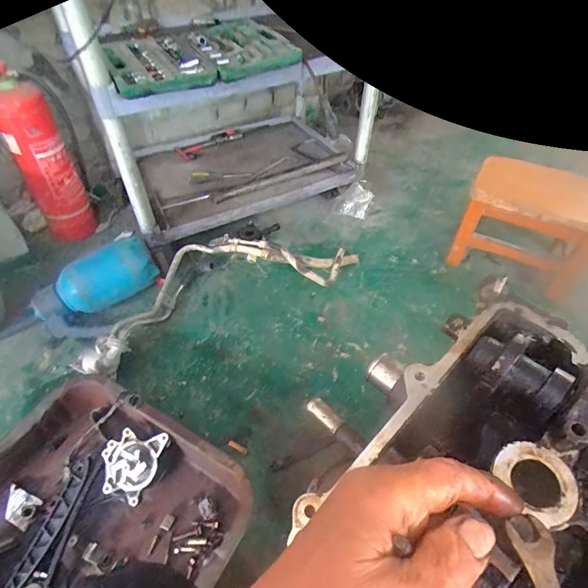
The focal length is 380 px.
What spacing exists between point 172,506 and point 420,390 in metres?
0.59

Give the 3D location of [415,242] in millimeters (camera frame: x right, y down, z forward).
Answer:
(348, -147, 1100)

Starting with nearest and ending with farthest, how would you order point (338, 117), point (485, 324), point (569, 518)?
point (569, 518) < point (485, 324) < point (338, 117)

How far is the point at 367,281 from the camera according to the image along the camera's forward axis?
40.14 inches

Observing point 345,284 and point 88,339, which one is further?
point 345,284

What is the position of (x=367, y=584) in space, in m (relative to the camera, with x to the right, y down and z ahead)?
(0.025, 0.099, 0.130)

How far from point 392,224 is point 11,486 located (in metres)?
1.06

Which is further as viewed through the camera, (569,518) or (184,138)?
(184,138)

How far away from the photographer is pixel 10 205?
1.04m

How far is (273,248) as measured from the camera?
0.95 meters

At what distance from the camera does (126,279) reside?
954mm

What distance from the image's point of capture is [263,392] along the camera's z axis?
0.82 meters

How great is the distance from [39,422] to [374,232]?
36.21 inches

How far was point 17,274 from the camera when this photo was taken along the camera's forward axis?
0.99 meters

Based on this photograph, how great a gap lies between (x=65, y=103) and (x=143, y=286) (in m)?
0.53

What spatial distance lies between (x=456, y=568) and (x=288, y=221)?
107.4cm

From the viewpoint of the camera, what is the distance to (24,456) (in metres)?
0.69

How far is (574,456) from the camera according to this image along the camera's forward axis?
0.21 m

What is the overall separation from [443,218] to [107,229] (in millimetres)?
1021

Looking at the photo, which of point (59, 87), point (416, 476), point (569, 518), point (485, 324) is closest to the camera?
point (416, 476)

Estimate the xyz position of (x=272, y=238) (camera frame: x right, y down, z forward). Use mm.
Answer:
(-63, -163, 1122)

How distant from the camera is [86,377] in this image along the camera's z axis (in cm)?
72.2
